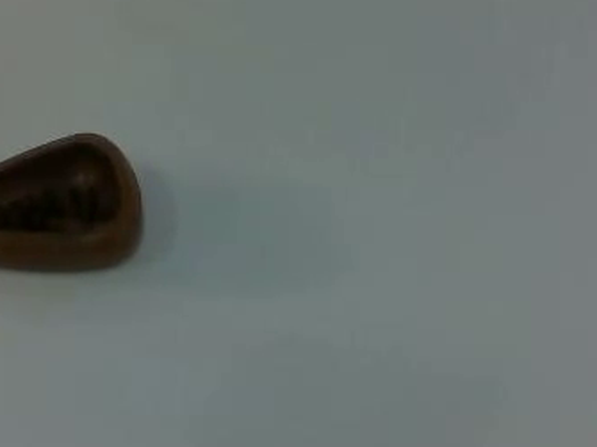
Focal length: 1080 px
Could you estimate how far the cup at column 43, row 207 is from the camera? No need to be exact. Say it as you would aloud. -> five hundred eighteen millimetres
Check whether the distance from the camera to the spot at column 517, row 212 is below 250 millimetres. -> no
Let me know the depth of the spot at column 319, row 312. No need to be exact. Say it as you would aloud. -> four hundred eighty-four millimetres
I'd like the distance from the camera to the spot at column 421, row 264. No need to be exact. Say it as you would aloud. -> five hundred five millimetres
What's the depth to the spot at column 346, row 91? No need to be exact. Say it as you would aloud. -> five hundred eighty-eight millimetres
